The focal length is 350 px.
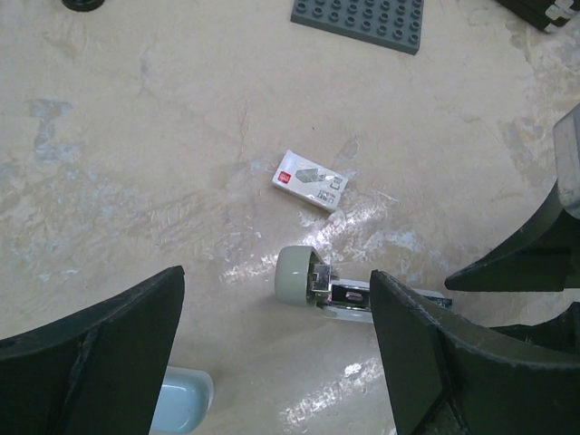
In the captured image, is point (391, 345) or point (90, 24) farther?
point (90, 24)

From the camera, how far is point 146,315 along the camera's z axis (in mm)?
109

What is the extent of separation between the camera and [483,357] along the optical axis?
63mm

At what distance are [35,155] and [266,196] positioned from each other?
0.582 feet

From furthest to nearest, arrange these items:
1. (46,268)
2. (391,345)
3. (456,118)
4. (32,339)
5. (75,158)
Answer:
(456,118), (75,158), (46,268), (391,345), (32,339)

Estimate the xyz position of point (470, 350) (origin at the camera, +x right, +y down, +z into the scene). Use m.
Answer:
(0.035, 0.026, 0.069)

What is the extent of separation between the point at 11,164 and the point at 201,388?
21.8cm

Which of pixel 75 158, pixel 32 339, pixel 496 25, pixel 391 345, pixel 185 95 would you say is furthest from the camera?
pixel 496 25

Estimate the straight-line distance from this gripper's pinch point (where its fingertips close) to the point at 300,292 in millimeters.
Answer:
50

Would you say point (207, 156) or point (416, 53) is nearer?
point (207, 156)

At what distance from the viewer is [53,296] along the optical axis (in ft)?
0.79

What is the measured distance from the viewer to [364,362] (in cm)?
25.8

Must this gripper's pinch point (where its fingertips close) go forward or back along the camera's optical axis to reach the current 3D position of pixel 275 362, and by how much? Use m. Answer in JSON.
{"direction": "forward", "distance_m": 0.101}

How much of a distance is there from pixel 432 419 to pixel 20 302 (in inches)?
10.51

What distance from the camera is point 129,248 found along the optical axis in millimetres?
256

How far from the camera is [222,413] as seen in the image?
0.24m

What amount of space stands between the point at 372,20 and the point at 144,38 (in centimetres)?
21.3

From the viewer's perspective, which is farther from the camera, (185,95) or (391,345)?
(185,95)

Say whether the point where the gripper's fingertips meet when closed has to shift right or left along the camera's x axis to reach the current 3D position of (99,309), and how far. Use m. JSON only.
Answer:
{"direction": "left", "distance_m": 0.045}

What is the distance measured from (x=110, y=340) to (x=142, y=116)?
0.24 meters

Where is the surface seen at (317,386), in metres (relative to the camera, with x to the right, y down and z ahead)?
(0.015, 0.118, 0.249)

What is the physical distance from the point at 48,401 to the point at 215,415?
0.20 m

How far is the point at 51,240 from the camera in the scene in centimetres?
25.0

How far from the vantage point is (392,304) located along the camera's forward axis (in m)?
0.12

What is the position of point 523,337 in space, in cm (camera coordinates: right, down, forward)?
(11.1, 5.7, 17.0)

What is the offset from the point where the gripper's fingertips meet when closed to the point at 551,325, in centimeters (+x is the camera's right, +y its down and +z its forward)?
(11.9, 2.1, 0.4)

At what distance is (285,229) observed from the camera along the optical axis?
27.8cm
